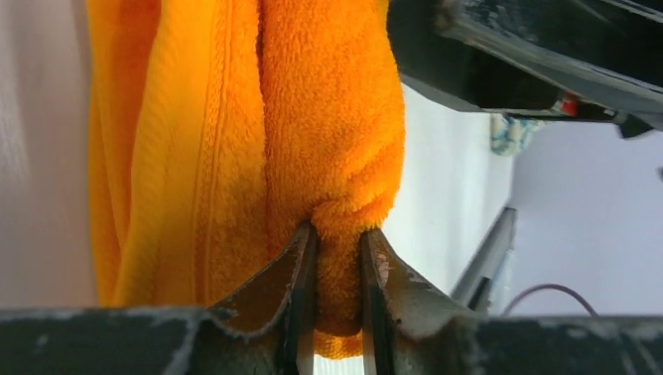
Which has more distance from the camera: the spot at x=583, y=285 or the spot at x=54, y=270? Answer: spot at x=583, y=285
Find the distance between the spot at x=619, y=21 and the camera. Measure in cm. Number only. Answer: 12.5
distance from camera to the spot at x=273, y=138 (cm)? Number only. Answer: 12.4
